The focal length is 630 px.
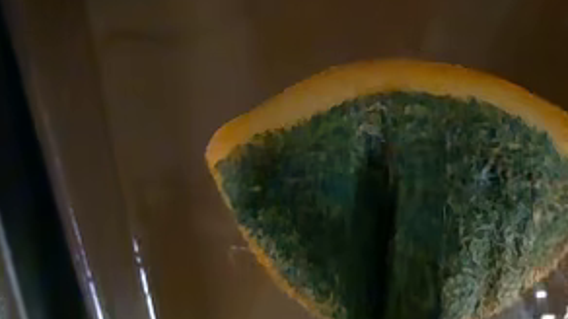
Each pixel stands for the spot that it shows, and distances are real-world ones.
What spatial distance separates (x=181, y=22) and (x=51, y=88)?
41 mm

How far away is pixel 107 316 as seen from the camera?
217mm

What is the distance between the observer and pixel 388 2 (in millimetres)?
168

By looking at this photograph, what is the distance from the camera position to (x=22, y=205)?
0.661 ft

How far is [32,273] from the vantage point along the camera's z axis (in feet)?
0.694

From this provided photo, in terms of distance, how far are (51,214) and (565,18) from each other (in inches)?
6.28

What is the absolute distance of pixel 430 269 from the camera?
3.13 inches

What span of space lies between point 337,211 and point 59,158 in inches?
5.10

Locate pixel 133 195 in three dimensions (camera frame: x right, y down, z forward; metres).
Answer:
(-0.043, 0.010, 0.198)

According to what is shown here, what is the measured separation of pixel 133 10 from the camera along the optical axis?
17.4 centimetres

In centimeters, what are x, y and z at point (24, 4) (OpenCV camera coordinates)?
(-6.6, -4.0, 17.6)

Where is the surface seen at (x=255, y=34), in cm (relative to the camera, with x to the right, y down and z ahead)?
(-0.7, -3.4, 17.5)

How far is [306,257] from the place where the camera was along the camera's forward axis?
8.7cm

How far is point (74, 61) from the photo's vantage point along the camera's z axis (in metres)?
0.182

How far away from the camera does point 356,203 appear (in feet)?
0.278

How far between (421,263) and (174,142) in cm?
12.1

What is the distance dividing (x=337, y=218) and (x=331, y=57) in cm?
9.7

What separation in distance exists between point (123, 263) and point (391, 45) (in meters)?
0.106
